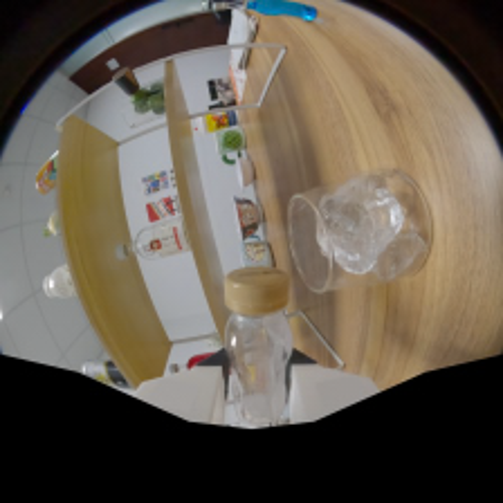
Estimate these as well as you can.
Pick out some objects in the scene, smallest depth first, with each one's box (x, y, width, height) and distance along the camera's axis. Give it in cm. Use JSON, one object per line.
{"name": "clear glass cup", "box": [287, 168, 144, 126], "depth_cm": 9.1}
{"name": "clear ice cube", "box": [373, 231, 54, 50], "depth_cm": 9.1}
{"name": "clear ice cube", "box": [317, 175, 87, 99], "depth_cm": 9.2}
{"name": "wooden shelf", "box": [164, 61, 65, 276], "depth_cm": 17.5}
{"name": "wooden shelf", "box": [58, 117, 113, 269], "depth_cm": 24.1}

